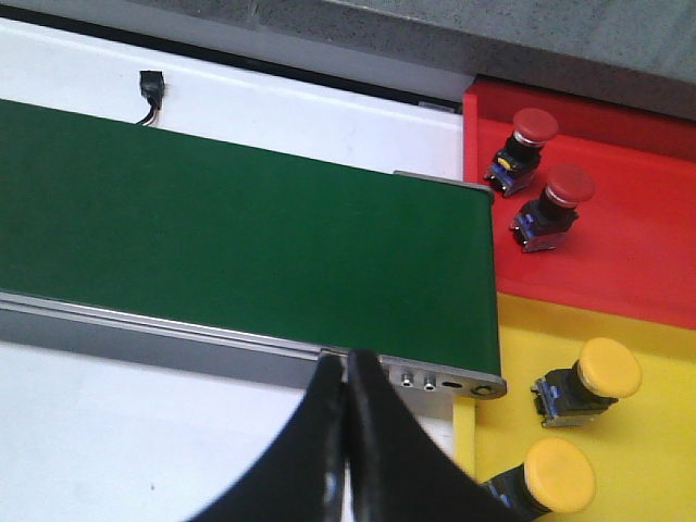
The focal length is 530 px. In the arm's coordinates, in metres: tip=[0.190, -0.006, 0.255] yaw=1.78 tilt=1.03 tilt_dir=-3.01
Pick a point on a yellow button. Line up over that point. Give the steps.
Yellow button: at (559, 475)
Going straight down, the gripper lands: below the image
Error right in the image ≈ 0.127 m
Error up in the image ≈ 0.034 m
Image right, in the arm's axes = (cos(yaw), sin(yaw)) = (cos(1.78), sin(1.78)) = (-0.208, 0.978)
Image up, in the arm's axes = (-sin(yaw), cos(yaw)) = (-0.978, -0.208)
Move = error right × image right + error up × image up = 0.127 × (-0.208, 0.978) + 0.034 × (-0.978, -0.208) = (-0.060, 0.117) m
Target = tip + move = (0.190, -0.006) + (-0.060, 0.117) = (0.130, 0.111) m
Length of the move = √((-0.060)² + 0.117²) = 0.131 m
Lined up to begin with (within 0.02 m)? 0.131 ≥ 0.02, so no
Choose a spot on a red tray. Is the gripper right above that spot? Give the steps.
Red tray: at (624, 261)
Going straight down, the gripper lands: below the image
Error right in the image ≈ 0.267 m
Error up in the image ≈ 0.234 m
Image right, in the arm's axes = (cos(yaw), sin(yaw)) = (cos(1.78), sin(1.78)) = (-0.208, 0.978)
Image up, in the arm's axes = (-sin(yaw), cos(yaw)) = (-0.978, -0.208)
Move = error right × image right + error up × image up = 0.267 × (-0.208, 0.978) + 0.234 × (-0.978, -0.208) = (-0.284, 0.212) m
Target = tip + move = (0.190, -0.006) + (-0.284, 0.212) = (-0.094, 0.206) m
Length of the move = √((-0.284)² + 0.212²) = 0.354 m
Lined up (within 0.02 m)? 0.354 ≥ 0.02, so no
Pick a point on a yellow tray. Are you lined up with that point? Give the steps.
Yellow tray: at (638, 446)
Going straight down, the gripper lands: below the image
Error right in the image ≈ 0.228 m
Error up in the image ≈ 0.076 m
Image right, in the arm's axes = (cos(yaw), sin(yaw)) = (cos(1.78), sin(1.78)) = (-0.208, 0.978)
Image up, in the arm's axes = (-sin(yaw), cos(yaw)) = (-0.978, -0.208)
Move = error right × image right + error up × image up = 0.228 × (-0.208, 0.978) + 0.076 × (-0.978, -0.208) = (-0.122, 0.207) m
Target = tip + move = (0.190, -0.006) + (-0.122, 0.207) = (0.068, 0.201) m
Length of the move = √((-0.122)² + 0.207²) = 0.240 m
Lined up (within 0.02 m)? 0.240 ≥ 0.02, so no
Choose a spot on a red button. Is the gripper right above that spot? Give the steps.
Red button: at (535, 124)
Going straight down, the gripper lands: below the image
Error right in the image ≈ 0.174 m
Error up in the image ≈ 0.309 m
Image right, in the arm's axes = (cos(yaw), sin(yaw)) = (cos(1.78), sin(1.78)) = (-0.208, 0.978)
Image up, in the arm's axes = (-sin(yaw), cos(yaw)) = (-0.978, -0.208)
Move = error right × image right + error up × image up = 0.174 × (-0.208, 0.978) + 0.309 × (-0.978, -0.208) = (-0.338, 0.106) m
Target = tip + move = (0.190, -0.006) + (-0.338, 0.106) = (-0.148, 0.100) m
Length of the move = √((-0.338)² + 0.106²) = 0.354 m
Lined up (within 0.02 m)? 0.354 ≥ 0.02, so no
